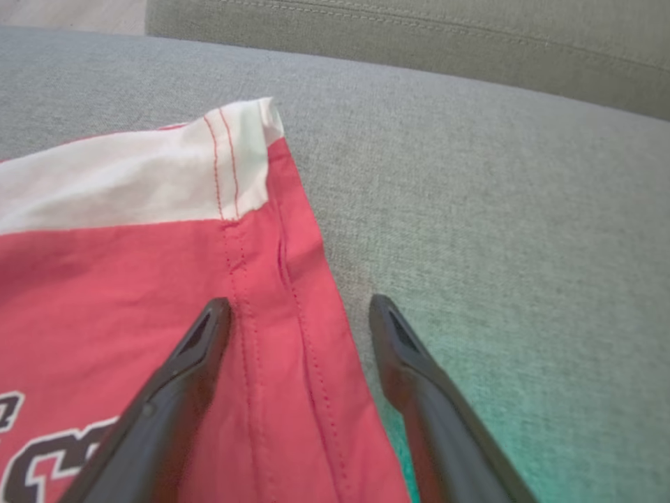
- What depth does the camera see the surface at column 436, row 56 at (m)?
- Estimated at 0.298 m.
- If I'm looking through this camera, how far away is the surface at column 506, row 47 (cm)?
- Depth: 29.1 cm.
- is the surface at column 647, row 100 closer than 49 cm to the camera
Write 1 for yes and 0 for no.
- 1
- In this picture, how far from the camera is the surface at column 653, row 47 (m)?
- I'd estimate 0.283 m.
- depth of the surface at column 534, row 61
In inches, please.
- It's roughly 11.6 in from the lens.
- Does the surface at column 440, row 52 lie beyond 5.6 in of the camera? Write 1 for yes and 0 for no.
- 1
